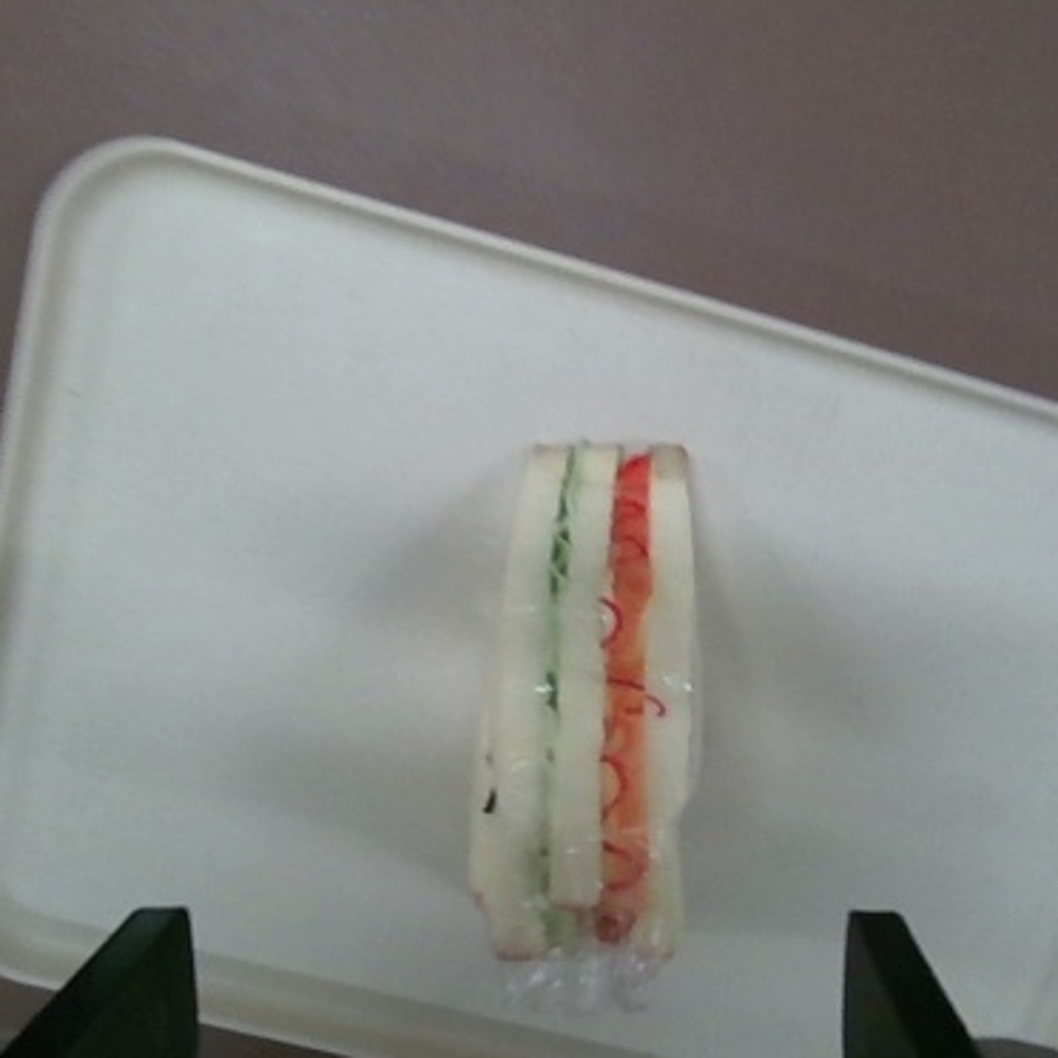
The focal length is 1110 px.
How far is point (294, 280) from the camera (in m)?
0.318
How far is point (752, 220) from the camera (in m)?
0.320
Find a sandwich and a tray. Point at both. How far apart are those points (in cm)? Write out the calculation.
Sandwich: at (590, 701), depth ~ 28.1 cm
Tray: at (237, 590), depth ~ 33.7 cm
Gap across the image ~ 11.2 cm
Depth gap = 33.7 - 28.1 = 5.6 cm
Distance = sqrt(gap across the image**2 + depth gap**2) = sqrt(11.2**2 + 5.6**2) = 12.5 cm
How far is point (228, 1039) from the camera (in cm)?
37.3
